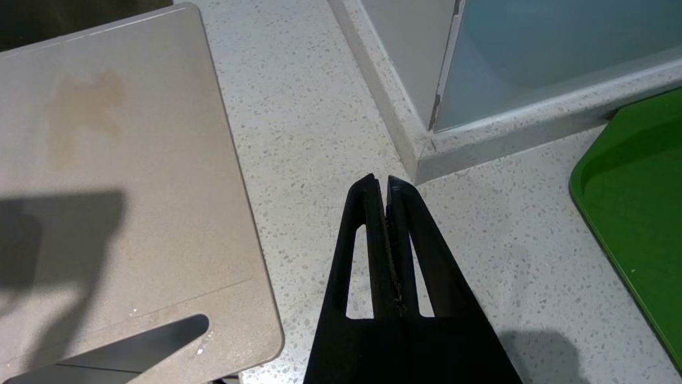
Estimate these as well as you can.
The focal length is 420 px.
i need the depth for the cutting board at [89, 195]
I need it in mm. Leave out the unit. 350
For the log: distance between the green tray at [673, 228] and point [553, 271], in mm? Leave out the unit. 102
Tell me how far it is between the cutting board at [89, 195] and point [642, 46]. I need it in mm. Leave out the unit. 458
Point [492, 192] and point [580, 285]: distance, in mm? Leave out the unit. 94
